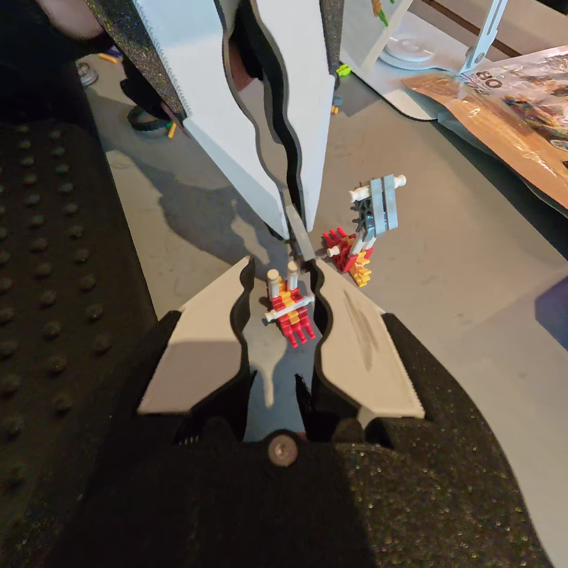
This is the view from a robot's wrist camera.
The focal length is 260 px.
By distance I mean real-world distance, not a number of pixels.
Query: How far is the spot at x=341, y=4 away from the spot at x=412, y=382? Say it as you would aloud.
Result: One hundred thirty-six millimetres
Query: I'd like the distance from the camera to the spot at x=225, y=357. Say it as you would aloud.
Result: Seventy-six millimetres
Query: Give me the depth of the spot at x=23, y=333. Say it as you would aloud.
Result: One hundred forty-seven millimetres
